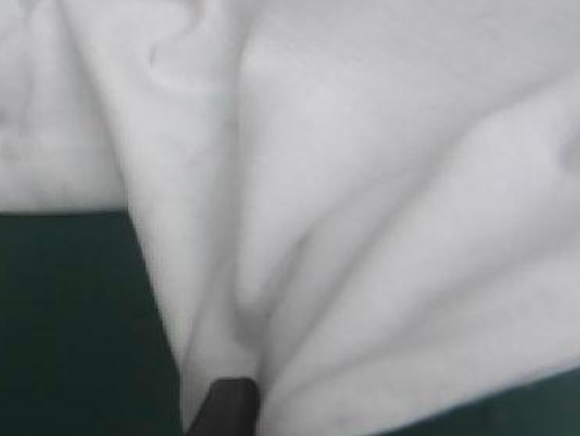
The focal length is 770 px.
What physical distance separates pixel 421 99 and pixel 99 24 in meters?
0.08

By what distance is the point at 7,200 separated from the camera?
189mm

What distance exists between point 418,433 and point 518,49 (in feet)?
0.30

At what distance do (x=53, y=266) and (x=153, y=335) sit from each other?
3.1 centimetres

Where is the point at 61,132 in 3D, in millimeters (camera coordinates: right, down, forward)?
(-56, -21, 187)

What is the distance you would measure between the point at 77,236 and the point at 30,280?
1.7 cm

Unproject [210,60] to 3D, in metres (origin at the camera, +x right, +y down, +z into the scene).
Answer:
(-0.019, -0.038, 0.185)

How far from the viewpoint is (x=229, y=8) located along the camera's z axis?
0.19 m

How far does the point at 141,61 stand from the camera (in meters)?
0.18

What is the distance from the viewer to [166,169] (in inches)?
6.88

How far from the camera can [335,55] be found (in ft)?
0.58

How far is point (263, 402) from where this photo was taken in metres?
0.11

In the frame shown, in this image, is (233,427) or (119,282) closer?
(233,427)

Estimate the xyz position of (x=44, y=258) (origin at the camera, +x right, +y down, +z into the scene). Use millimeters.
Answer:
(-61, 10, 190)

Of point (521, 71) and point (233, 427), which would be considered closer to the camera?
point (233, 427)

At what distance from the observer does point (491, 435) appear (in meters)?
0.18

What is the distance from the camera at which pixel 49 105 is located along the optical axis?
187mm

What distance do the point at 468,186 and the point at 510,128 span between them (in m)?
0.02

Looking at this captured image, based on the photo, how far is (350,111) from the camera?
17.4cm
